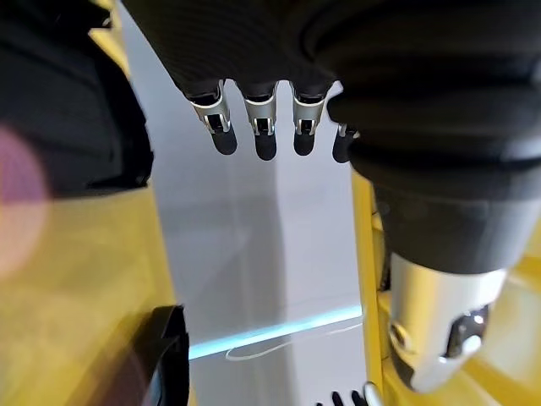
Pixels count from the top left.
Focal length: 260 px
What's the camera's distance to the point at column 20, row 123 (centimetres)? about 14.2cm
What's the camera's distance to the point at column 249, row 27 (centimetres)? about 6.3cm
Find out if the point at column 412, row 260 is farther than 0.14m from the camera no
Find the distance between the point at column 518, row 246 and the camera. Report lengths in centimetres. about 5.8cm
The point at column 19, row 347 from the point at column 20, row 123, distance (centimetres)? about 11.9cm
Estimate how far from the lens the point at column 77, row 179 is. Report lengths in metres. about 0.173m
